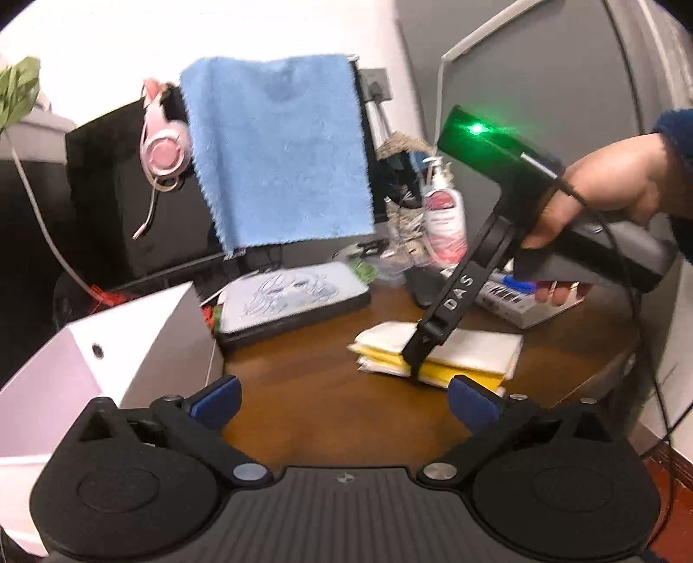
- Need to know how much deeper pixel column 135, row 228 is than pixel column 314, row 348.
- Approximately 89mm
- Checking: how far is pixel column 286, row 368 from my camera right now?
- Approximately 361mm
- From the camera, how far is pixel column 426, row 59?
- Approximately 506mm
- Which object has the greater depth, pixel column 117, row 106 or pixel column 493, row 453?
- Pixel column 117, row 106
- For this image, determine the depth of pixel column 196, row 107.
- Approximately 416mm
